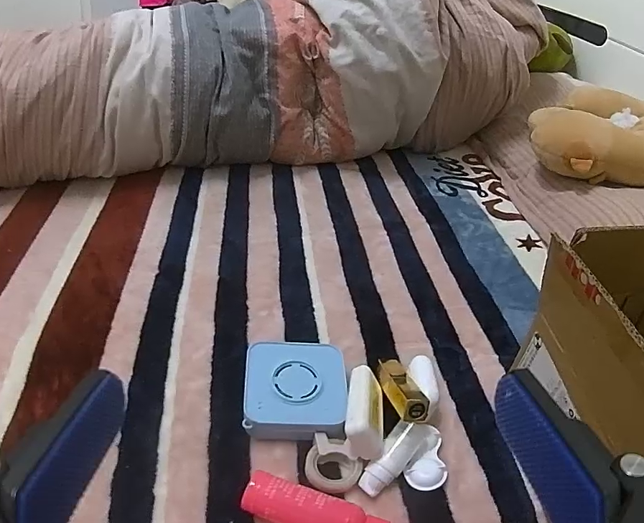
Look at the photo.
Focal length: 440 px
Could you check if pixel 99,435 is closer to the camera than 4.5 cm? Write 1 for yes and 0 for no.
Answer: 0
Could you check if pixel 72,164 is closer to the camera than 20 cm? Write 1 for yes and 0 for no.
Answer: 0
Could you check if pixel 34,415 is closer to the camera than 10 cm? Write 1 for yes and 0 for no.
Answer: 0
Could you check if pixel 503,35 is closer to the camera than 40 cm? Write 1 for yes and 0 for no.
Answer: 0
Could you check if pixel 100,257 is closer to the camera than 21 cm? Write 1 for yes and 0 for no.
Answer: 0
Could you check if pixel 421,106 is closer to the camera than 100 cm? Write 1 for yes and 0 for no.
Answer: 1
